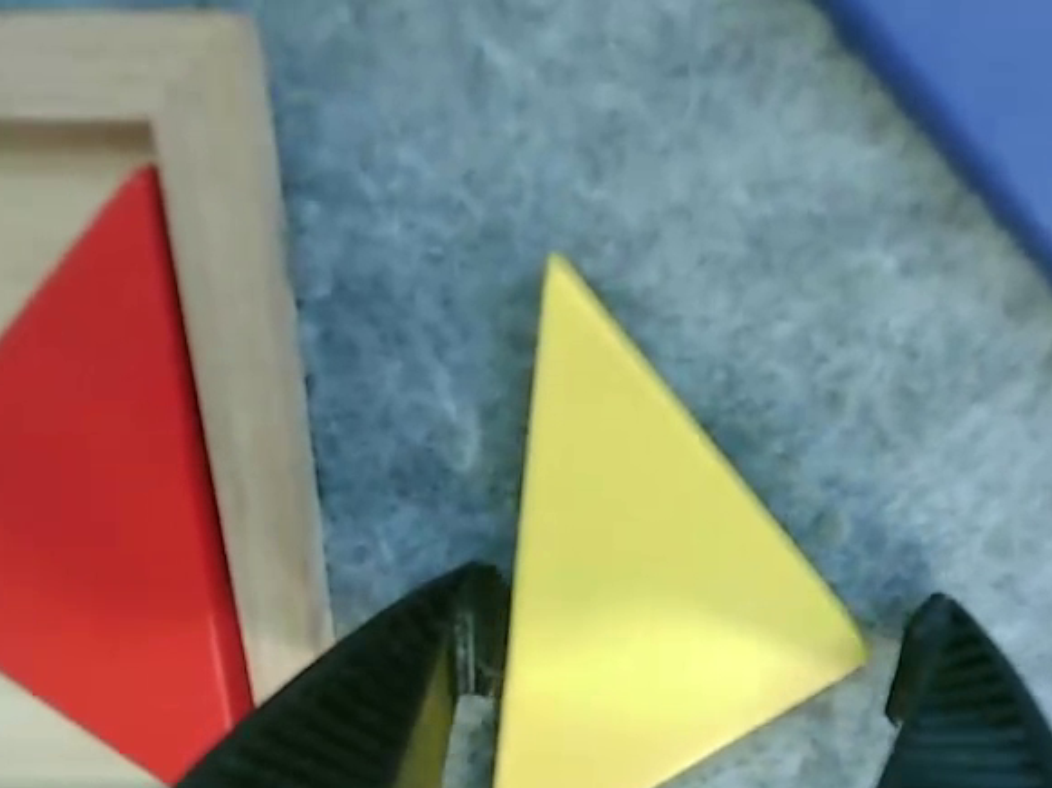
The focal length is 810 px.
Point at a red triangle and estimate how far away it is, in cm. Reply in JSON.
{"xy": [87, 587], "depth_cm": 10.6}
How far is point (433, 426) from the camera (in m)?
0.107
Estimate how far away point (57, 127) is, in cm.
8.8
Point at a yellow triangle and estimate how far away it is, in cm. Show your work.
Position in the image: (676, 624)
Edges: (517, 562), (829, 593)
Size in the image = sqrt((829 - 517)^2 + (593 - 562)^2) = 314 px
Real size ≈ 4.1 cm
Depth = focal length * real size / size in the image = 810 * 4.1 / 314 = 10.6 cm
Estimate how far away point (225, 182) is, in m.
0.088
